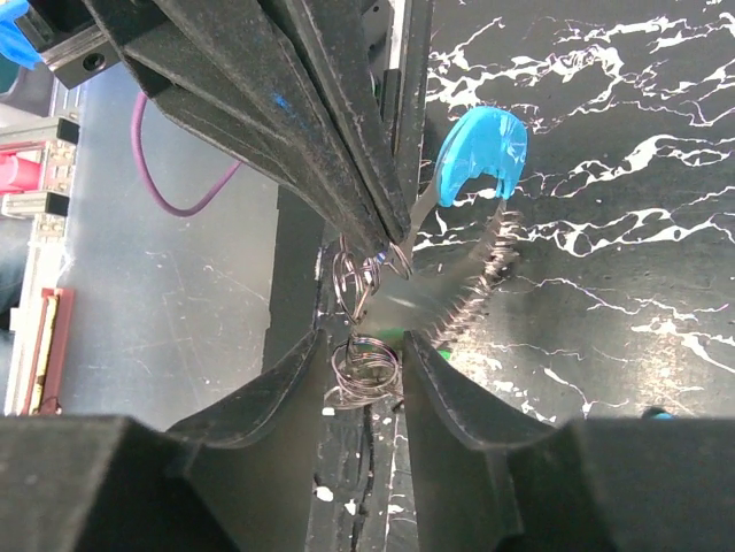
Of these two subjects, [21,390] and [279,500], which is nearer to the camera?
[279,500]

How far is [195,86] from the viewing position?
0.11 m

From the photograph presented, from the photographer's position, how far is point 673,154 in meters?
0.32

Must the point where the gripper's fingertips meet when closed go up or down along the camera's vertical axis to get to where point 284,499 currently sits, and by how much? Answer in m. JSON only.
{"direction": "down", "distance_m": 0.018}

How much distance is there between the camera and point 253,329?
0.47 m

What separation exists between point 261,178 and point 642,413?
41.1cm

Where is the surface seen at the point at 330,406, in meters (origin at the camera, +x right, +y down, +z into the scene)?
(-0.035, 0.116, 0.414)

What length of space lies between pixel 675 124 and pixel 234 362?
44.5cm

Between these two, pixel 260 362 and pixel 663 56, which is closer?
pixel 663 56

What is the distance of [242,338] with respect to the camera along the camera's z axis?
47.7cm

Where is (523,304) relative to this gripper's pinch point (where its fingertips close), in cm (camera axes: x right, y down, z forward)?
(12.5, -0.1, 20.8)

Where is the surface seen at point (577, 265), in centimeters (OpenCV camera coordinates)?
(16.0, -1.2, 34.3)

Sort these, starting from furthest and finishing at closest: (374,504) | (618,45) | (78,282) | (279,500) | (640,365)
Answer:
1. (78,282)
2. (374,504)
3. (618,45)
4. (640,365)
5. (279,500)

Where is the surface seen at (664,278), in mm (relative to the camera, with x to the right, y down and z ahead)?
(211, -1, 317)

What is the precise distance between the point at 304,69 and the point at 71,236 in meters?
0.68

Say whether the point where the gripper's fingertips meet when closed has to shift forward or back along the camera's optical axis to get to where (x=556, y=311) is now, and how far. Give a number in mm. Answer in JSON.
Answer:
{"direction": "forward", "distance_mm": 197}

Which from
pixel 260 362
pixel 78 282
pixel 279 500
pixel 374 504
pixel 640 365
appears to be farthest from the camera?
pixel 78 282

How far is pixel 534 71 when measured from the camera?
0.37 meters

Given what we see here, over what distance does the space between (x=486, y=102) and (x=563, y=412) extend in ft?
0.86

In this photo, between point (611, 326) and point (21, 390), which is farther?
point (21, 390)

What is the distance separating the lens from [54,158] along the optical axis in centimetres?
66.7

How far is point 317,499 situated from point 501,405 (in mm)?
390

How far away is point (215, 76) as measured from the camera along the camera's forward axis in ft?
0.35

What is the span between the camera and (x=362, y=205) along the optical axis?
0.11 m

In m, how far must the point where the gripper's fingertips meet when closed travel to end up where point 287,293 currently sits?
0.32

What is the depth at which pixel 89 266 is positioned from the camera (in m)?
0.61

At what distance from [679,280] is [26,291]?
81.6 cm
